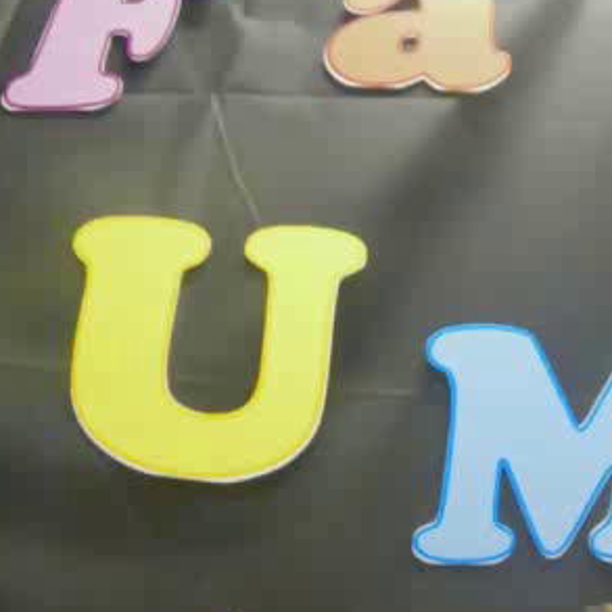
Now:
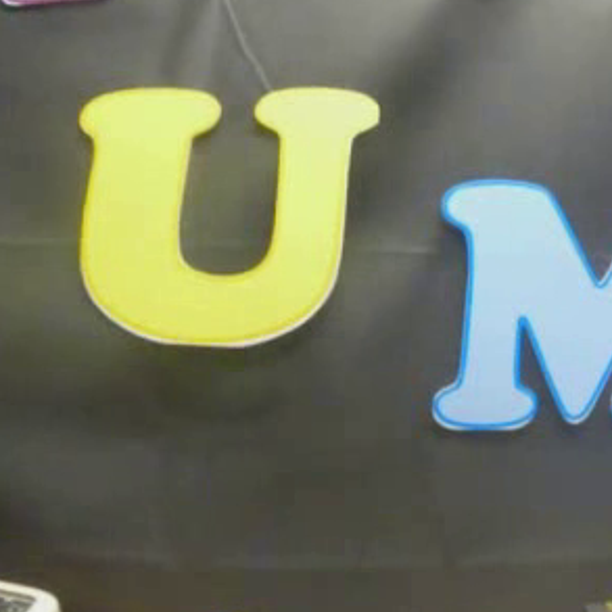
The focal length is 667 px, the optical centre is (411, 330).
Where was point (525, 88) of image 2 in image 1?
[513, 224]
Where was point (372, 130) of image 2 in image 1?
[359, 272]
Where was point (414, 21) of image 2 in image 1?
[406, 153]
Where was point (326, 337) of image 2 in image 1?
[312, 472]
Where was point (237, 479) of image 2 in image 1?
[220, 603]
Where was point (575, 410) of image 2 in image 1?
[552, 546]
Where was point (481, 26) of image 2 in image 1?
[472, 157]
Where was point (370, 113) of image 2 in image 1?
[358, 255]
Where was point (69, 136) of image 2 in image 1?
[63, 259]
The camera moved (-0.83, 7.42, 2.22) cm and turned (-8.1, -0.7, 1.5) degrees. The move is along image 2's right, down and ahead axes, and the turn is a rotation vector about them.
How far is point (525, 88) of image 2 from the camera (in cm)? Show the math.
In image 1: (513, 224)
Lens distortion: too large to triangulate
Depth ≈ 80.7 cm
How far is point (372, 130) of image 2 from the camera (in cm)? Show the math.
In image 1: (359, 272)
Lens distortion: too large to triangulate
Depth ≈ 78.0 cm
